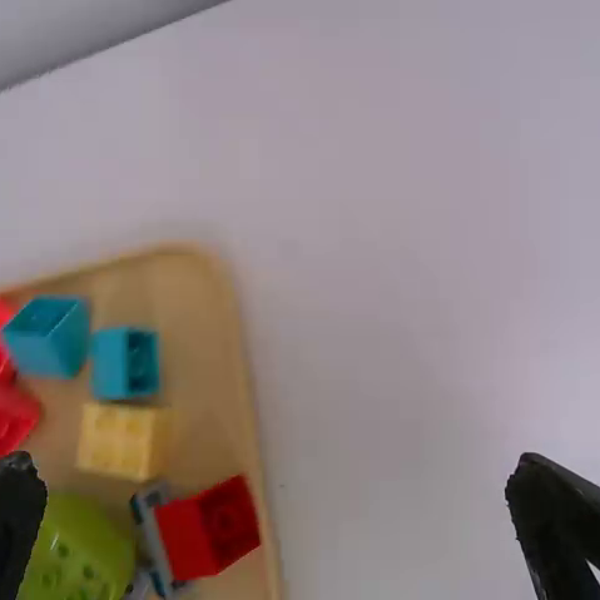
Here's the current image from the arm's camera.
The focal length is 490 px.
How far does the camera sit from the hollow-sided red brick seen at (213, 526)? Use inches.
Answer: Approx. 8.0 inches.
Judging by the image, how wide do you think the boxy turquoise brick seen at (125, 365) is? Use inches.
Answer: Approx. 1.2 inches.
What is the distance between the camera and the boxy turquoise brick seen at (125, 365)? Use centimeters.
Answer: Approx. 22.1 centimeters.
